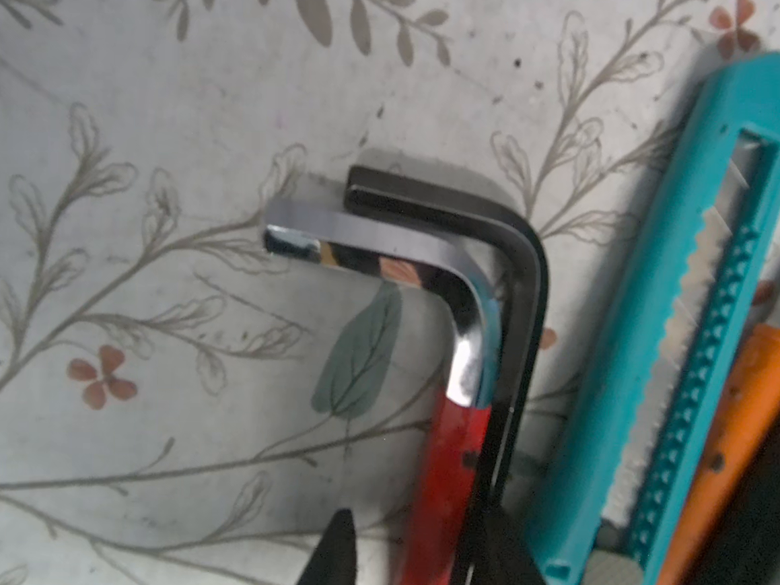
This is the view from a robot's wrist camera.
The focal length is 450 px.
Question: Which vertical edge of the frame is not the closest one to the black hex key located at (529, 305), left or right?
Options: right | left
Answer: left

Question: If y grows downward from the top of the photo, does the black hex key located at (529, 305) have a bigger y than the red-handled hex key located at (442, 502)?
Options: no | yes
Answer: no

